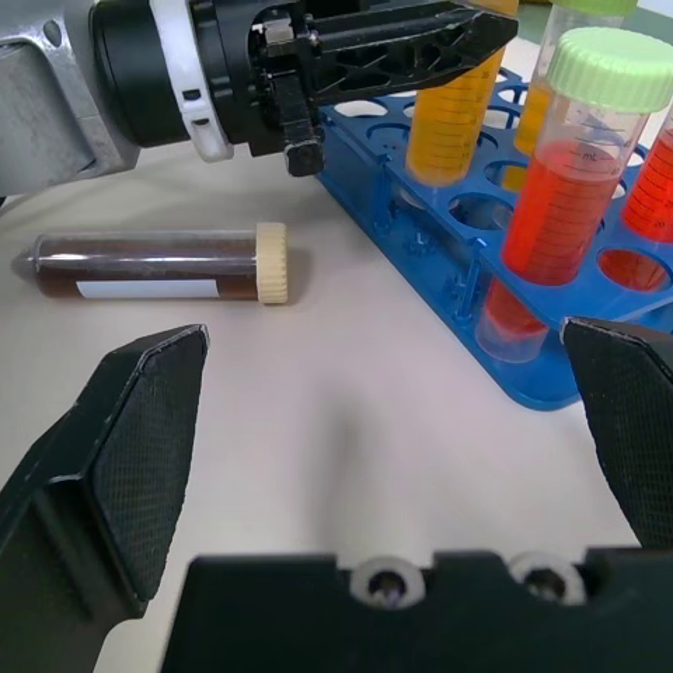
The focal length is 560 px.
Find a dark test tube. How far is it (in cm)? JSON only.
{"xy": [156, 267], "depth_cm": 21.8}
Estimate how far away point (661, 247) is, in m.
0.210
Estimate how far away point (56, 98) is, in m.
0.168
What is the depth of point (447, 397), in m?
0.209
